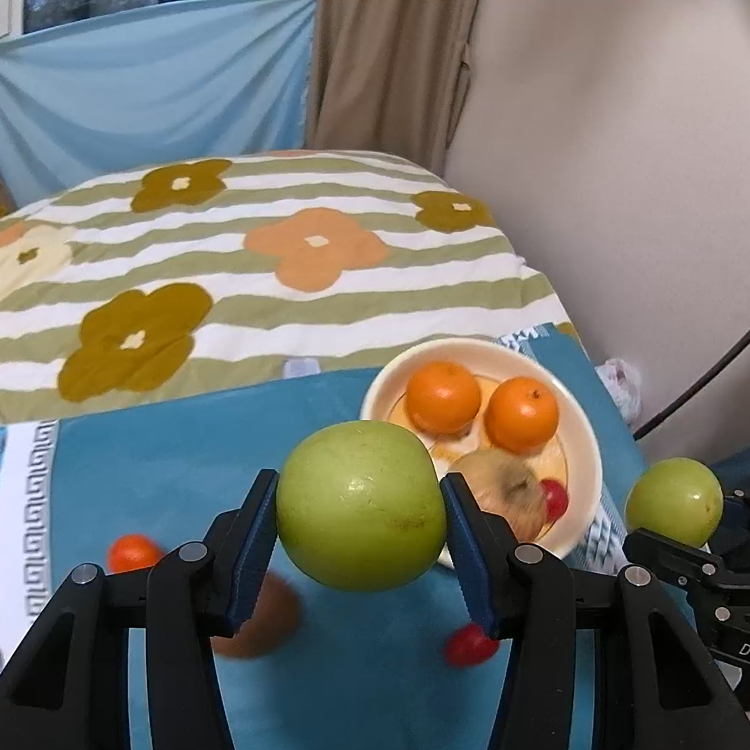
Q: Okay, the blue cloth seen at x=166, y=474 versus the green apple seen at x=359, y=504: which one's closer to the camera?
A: The green apple is nearer the lens.
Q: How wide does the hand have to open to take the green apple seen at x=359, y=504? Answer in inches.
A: About 1.8 inches, judging by the image.
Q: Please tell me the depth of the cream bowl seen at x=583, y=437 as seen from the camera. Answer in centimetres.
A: It's 28.5 centimetres away.
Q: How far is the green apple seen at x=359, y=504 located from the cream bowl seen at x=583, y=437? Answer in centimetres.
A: I get 27.4 centimetres.
